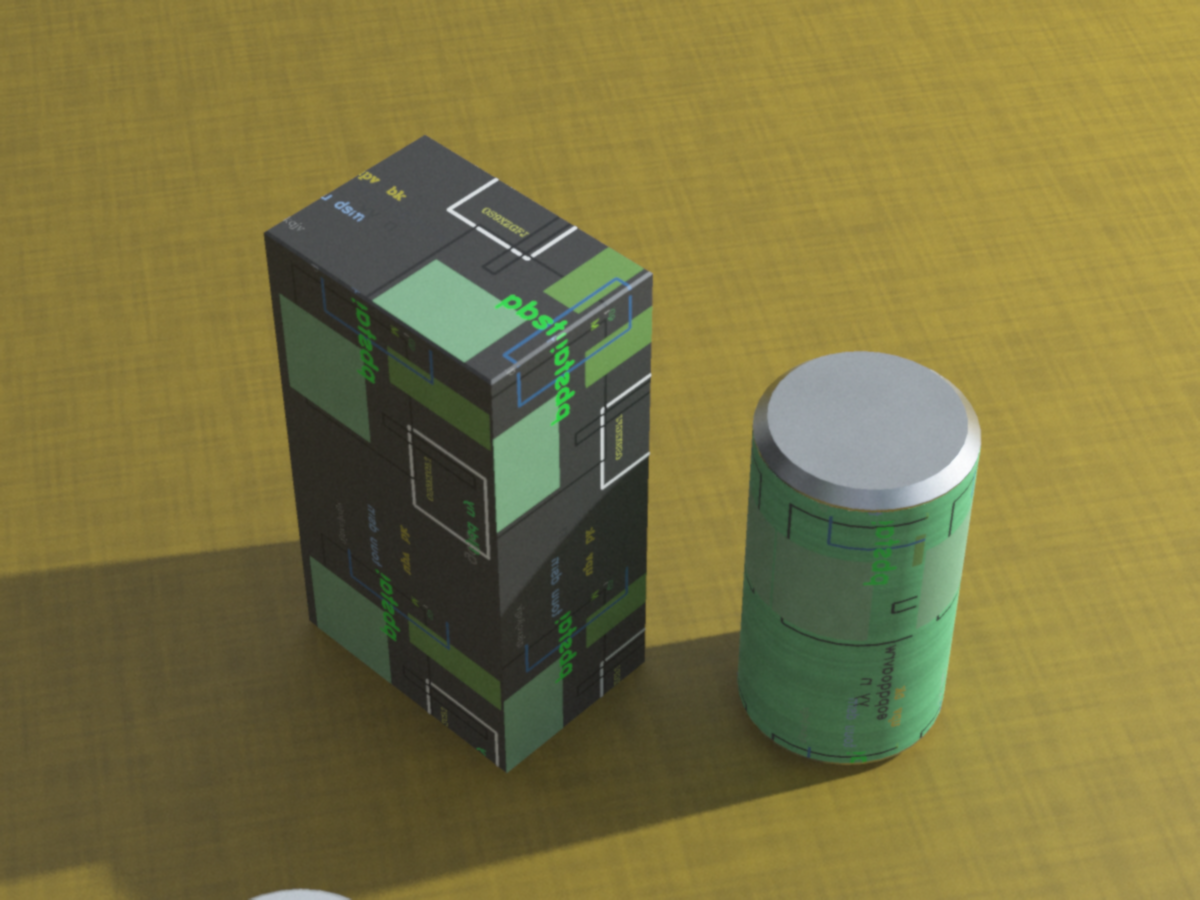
lens-to-box at x=467, y=442 distance: 69.9 cm
range to the can at x=854, y=554: 72.2 cm
camera depth of the point at x=558, y=404: 70.4 cm
